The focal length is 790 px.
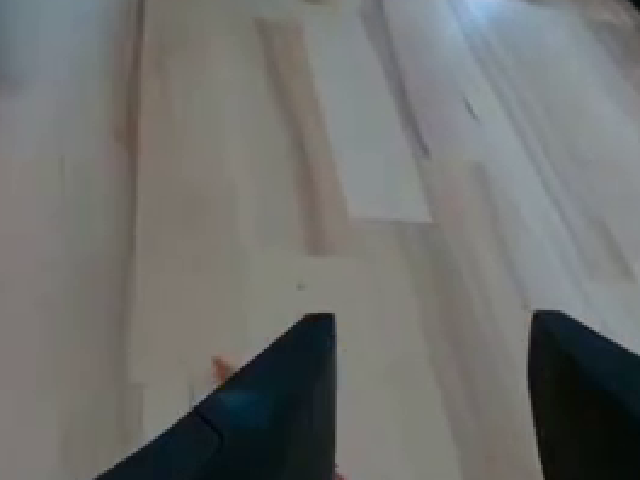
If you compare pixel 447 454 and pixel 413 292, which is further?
pixel 413 292

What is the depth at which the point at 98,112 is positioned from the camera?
1.231 ft

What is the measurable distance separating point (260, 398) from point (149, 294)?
22.9 centimetres

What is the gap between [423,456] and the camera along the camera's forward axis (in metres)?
0.273

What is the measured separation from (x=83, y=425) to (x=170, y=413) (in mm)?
28

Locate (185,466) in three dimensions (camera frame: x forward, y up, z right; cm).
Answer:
(6.6, -1.8, -1.1)

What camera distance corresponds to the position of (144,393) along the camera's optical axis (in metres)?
0.269

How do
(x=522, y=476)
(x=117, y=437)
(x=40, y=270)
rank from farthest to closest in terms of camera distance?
1. (x=40, y=270)
2. (x=522, y=476)
3. (x=117, y=437)

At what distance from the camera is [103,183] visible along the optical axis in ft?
1.116

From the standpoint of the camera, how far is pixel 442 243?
358 millimetres

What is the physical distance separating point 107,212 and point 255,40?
0.172 meters

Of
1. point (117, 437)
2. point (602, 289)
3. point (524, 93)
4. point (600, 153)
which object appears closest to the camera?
point (117, 437)

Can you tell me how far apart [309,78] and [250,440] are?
0.382 m

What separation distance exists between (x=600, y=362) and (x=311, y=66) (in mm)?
379

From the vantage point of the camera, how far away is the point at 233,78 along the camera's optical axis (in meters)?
0.421

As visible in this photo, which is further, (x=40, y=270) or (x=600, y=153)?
(x=600, y=153)

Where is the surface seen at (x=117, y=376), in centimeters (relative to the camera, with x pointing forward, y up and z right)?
(27.2, -4.6, -6.8)

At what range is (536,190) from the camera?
40.5cm

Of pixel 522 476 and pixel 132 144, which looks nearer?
pixel 522 476

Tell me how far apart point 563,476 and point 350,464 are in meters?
0.181

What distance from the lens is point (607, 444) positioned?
0.079 metres

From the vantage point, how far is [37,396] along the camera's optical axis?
260 millimetres

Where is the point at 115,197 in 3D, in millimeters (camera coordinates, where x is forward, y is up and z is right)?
(336, 18, -86)
